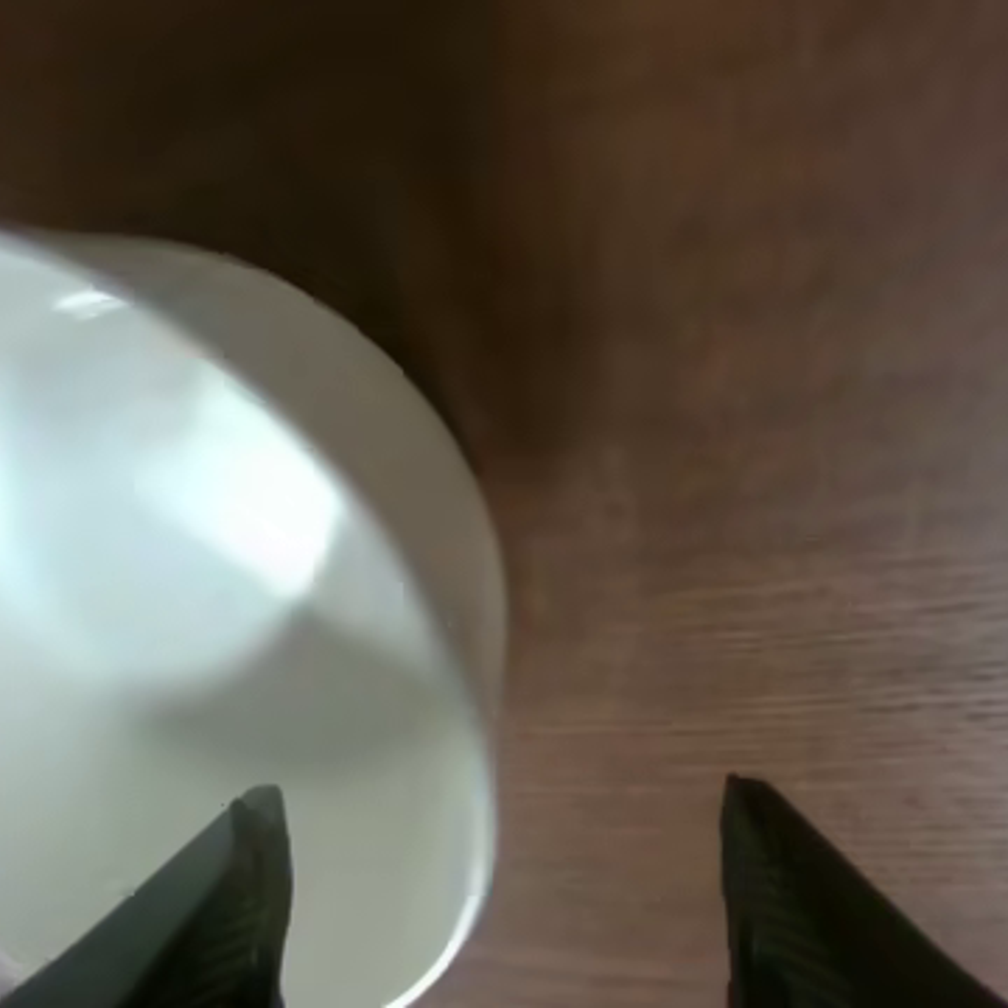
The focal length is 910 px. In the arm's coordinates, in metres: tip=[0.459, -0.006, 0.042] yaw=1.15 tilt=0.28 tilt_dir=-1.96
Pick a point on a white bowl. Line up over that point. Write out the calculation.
White bowl: at (43, 561)
Where the gripper would land: (574, 601)
Offset right in the image ≈ -0.092 m
Offset up in the image ≈ -0.005 m (measured in the arm's xy plane; from this camera angle, the point appears above the landing spot)
Image right, in the arm's axes = (cos(yaw), sin(yaw)) = (cos(1.15), sin(1.15)) = (0.408, 0.913)
Image up, in the arm's axes = (-sin(yaw), cos(yaw)) = (-0.913, 0.408)
Move = offset right × image right + offset up × image up = -0.092 × (0.408, 0.913) + (-0.005) × (-0.913, 0.408) = (-0.033, -0.086) m
Target = tip + move = (0.459, -0.006) + (-0.033, -0.086) = (0.426, -0.092) m
Distance to move = √((-0.033)² + (-0.086)²) = 0.092 m
Lined up to begin with (within 0.02 m)? 0.092 ≥ 0.02, so no
